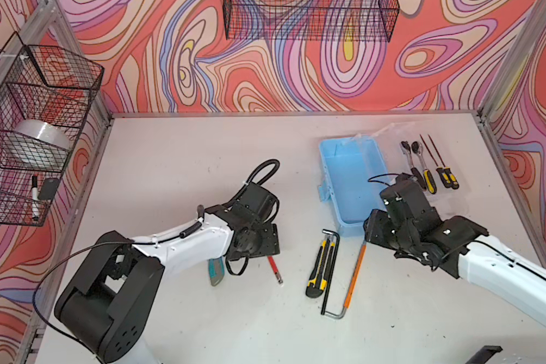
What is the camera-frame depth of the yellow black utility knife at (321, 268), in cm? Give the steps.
Edges: (313, 297), (329, 240)
Physical span ≈ 13.8 cm
Apparent span = √((329 - 313)² + (297 - 240)²) = 59 px
Focal length ≈ 400 px
Distance = focal length × physical span / apparent span = 400 × 13.8 / 59 = 93.6 cm
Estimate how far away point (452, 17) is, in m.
1.050
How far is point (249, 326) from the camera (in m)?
0.843
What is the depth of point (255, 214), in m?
0.727
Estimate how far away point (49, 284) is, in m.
0.938
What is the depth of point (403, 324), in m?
0.851
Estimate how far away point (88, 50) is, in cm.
108.0
